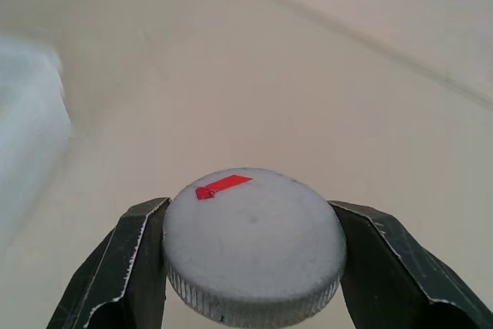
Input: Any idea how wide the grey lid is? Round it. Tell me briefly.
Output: 4 centimeters, roughly.
